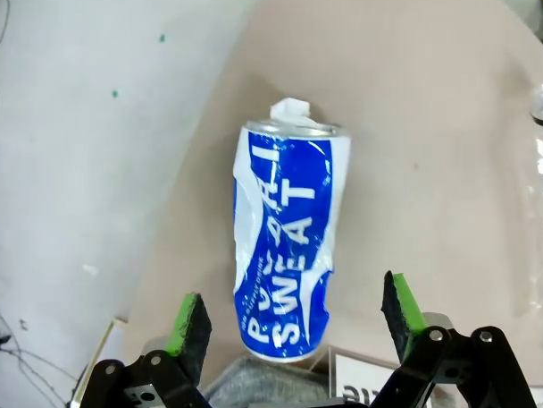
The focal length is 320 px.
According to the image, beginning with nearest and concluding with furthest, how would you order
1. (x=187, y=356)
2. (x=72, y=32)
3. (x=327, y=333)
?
(x=187, y=356), (x=327, y=333), (x=72, y=32)

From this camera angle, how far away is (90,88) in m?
0.94

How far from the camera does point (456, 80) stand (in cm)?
17.3

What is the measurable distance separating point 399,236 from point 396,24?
0.446ft

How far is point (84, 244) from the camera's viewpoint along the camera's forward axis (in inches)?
44.70

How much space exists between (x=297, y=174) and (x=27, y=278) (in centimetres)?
158.1

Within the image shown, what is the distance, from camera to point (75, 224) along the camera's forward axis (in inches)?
43.45

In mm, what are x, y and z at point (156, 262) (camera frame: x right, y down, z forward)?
(-75, 38, 199)

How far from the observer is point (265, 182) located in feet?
0.47

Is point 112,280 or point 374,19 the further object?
point 112,280

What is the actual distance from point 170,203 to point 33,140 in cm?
117.4

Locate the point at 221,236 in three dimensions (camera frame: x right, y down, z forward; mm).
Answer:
(-30, 20, 196)

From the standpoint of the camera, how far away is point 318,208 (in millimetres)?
147

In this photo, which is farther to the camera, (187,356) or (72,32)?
(72,32)

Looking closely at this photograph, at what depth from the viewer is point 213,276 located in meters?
0.20

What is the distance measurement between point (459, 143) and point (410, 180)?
44 millimetres

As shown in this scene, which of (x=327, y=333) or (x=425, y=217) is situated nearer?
(x=425, y=217)

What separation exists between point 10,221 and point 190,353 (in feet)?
4.79

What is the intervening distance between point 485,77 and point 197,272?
23.4cm

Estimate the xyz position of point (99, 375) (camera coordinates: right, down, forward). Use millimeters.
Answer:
(-55, 54, 82)

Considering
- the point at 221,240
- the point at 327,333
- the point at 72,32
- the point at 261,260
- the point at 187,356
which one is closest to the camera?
the point at 187,356

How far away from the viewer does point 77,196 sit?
1.07m

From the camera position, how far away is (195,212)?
190 mm
